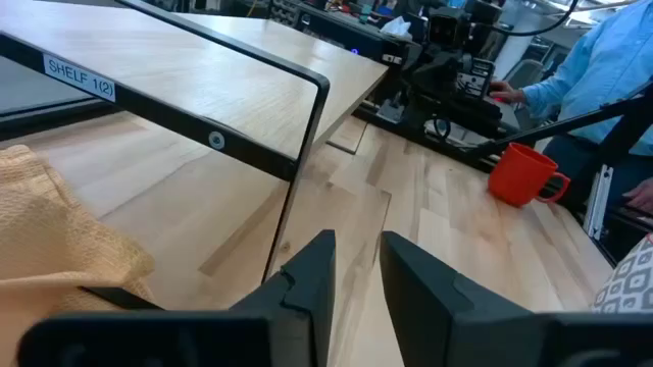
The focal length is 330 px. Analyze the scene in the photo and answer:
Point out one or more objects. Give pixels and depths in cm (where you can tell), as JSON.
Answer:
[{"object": "blue shirt", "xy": [602, 71]}, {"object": "red mug", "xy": [522, 173], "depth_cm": 62.8}]

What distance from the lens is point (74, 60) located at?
0.483ft

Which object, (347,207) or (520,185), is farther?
(520,185)

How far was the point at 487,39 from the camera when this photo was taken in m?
0.538

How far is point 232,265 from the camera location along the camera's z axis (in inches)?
11.02

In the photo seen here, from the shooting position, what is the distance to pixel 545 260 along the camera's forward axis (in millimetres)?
496

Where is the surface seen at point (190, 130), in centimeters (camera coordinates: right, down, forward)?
(-6.0, -2.5, 14.3)

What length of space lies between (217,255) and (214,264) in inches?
0.43

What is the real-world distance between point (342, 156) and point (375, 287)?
279 mm

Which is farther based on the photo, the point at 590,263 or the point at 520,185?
the point at 520,185

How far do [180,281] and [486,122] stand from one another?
3.114 feet

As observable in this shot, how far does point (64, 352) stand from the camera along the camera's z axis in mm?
35

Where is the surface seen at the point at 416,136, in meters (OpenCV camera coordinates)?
(0.203, -0.119, 0.765)

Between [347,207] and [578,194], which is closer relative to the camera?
[347,207]

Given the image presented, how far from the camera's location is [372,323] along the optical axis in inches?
11.09

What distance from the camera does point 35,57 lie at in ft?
0.481

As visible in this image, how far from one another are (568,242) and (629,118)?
32.4cm

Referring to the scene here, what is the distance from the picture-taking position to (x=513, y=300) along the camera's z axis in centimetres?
38.5
